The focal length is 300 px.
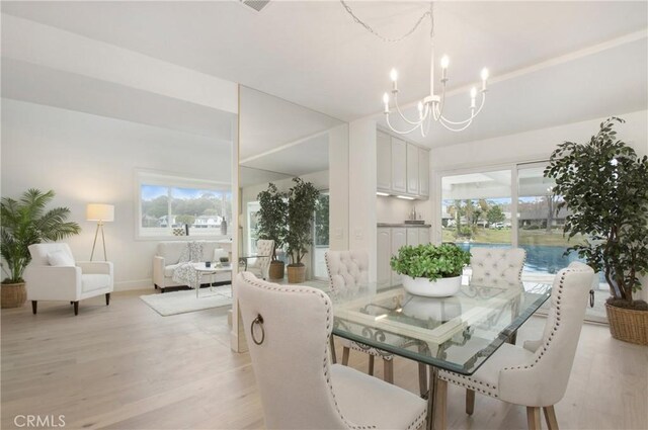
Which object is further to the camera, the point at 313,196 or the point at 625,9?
the point at 313,196

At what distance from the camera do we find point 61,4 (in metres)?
1.85

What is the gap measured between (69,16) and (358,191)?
9.89 feet

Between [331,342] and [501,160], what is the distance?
12.5 feet

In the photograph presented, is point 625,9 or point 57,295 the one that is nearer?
point 625,9

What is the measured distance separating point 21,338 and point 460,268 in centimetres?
434

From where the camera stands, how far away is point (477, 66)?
2553mm

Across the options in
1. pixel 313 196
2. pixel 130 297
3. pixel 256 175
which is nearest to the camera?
pixel 256 175

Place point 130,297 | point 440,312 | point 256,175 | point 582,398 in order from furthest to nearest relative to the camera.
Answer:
point 130,297 > point 256,175 > point 582,398 > point 440,312

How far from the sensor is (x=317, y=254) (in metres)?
3.80

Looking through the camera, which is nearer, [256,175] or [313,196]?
[256,175]

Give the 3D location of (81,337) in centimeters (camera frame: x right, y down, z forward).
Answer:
(-260, 131, 320)

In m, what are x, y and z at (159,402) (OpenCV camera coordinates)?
(-1.11, 1.27, 2.02)

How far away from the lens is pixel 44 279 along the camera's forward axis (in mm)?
3967

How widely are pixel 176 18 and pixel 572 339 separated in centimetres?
286

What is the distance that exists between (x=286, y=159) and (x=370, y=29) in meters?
1.75

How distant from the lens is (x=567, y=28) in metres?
2.06

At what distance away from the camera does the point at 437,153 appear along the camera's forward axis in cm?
508

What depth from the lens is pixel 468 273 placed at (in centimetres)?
459

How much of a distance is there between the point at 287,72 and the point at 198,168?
4595 mm

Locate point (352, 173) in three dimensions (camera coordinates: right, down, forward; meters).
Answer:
(0.38, -0.55, 3.95)

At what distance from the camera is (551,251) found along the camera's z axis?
4121 mm

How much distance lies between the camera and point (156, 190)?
19.9 feet
